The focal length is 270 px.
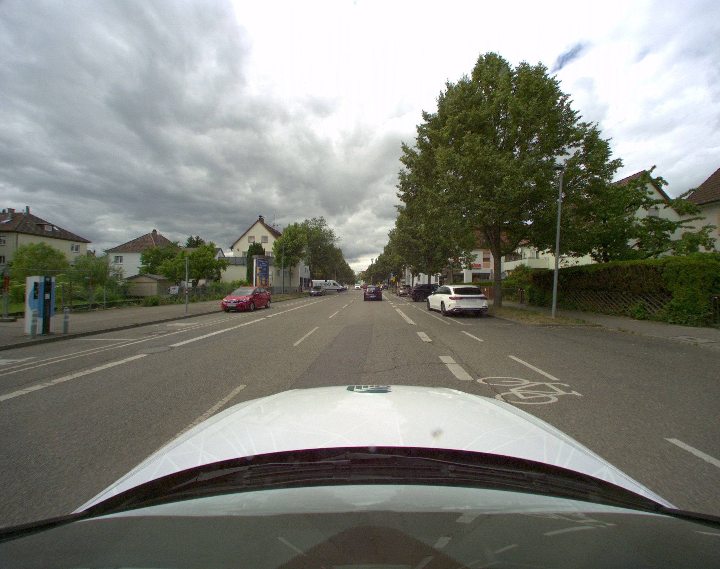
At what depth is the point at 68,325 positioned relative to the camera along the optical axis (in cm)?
977

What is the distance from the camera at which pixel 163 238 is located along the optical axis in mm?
47997

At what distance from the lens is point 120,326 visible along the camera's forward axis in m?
9.87

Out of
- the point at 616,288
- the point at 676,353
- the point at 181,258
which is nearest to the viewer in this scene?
the point at 676,353

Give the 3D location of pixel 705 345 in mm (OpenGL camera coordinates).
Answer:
(8033, -1460, -6351)

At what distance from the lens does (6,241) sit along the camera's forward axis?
130 feet

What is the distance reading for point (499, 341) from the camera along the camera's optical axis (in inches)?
276

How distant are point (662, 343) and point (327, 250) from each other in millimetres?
45133

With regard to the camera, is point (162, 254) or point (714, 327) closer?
point (714, 327)

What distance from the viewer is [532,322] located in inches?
374

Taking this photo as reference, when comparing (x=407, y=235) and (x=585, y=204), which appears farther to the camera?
(x=407, y=235)

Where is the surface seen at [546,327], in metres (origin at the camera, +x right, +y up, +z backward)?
(6.08, -1.47, -9.04)

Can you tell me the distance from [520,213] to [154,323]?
17.2 metres

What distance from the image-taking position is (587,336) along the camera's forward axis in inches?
299

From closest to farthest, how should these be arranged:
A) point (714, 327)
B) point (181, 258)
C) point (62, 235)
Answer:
point (714, 327)
point (181, 258)
point (62, 235)

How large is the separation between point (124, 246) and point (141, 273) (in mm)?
14385

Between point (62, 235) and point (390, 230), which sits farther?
point (62, 235)

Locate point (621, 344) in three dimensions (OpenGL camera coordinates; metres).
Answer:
(6.23, -1.48, -6.55)

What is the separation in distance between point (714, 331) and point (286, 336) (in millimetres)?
12142

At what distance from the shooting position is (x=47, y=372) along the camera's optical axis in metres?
4.92

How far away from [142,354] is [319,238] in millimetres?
36347

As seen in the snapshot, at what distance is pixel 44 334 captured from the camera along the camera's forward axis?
797 cm

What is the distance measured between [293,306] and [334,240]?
94.1 feet
